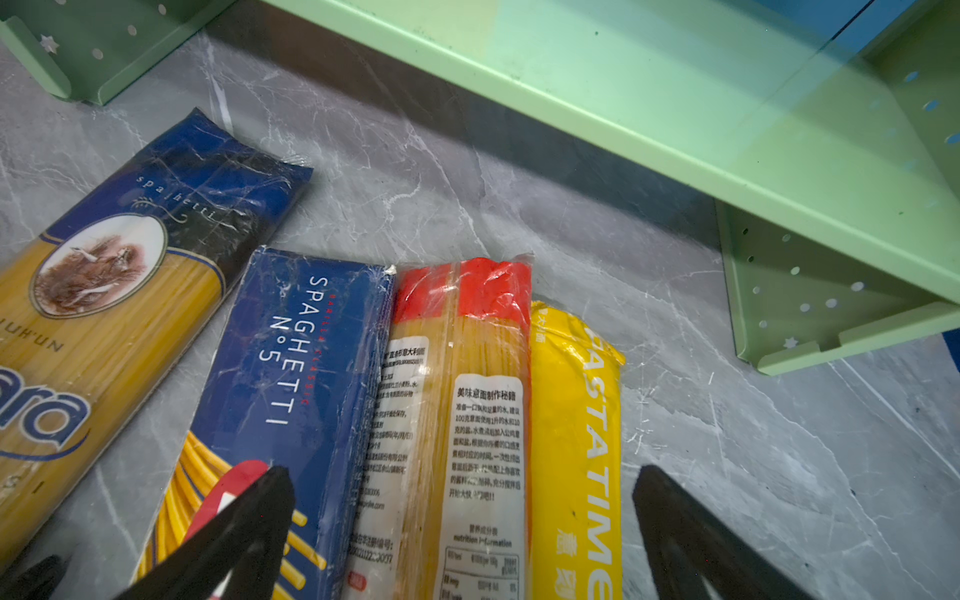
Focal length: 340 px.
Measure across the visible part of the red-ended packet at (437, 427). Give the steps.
Actual span ≈ 7.3 cm
Endpoints: (373, 427), (527, 428)
Span in pixels = √((527 - 373)² + (428 - 427)²) = 154 px
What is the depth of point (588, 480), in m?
0.164
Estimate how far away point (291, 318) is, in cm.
15.9
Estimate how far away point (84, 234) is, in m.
0.156
